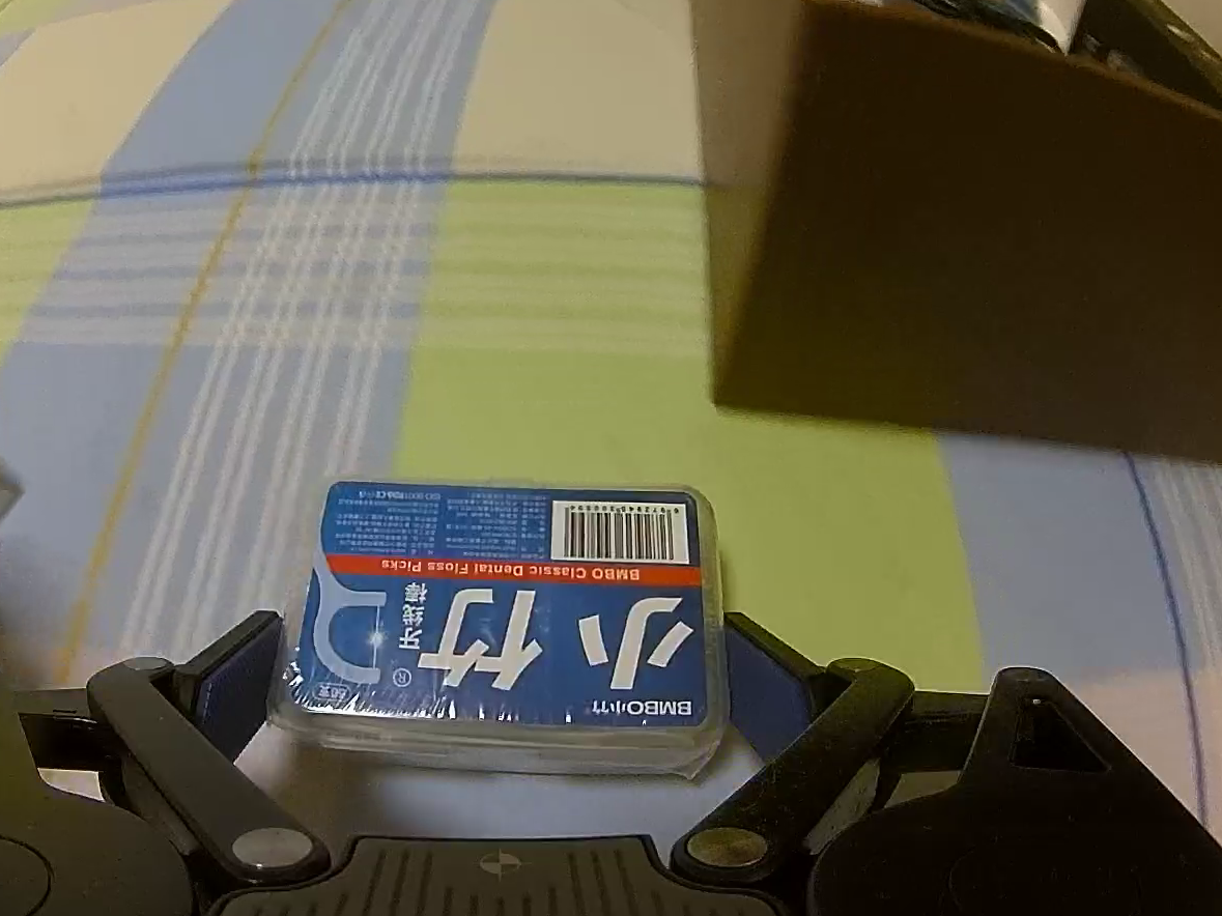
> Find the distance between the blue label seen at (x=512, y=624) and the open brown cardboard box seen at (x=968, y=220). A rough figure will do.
5in
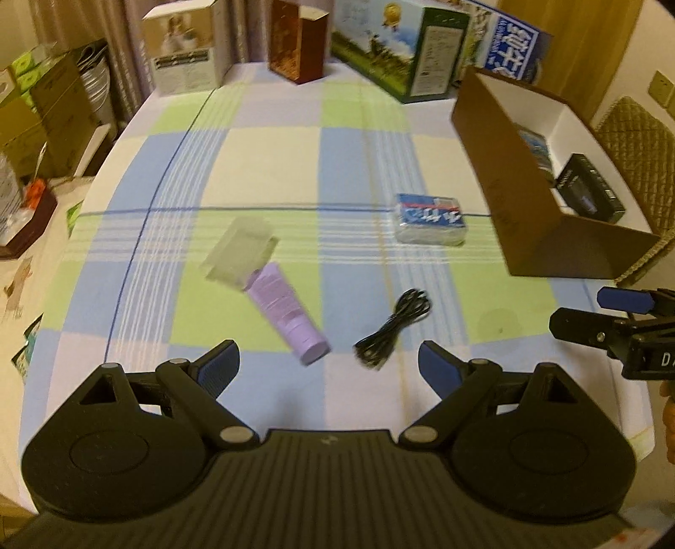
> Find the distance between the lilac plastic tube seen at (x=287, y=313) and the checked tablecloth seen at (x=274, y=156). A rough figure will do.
10in
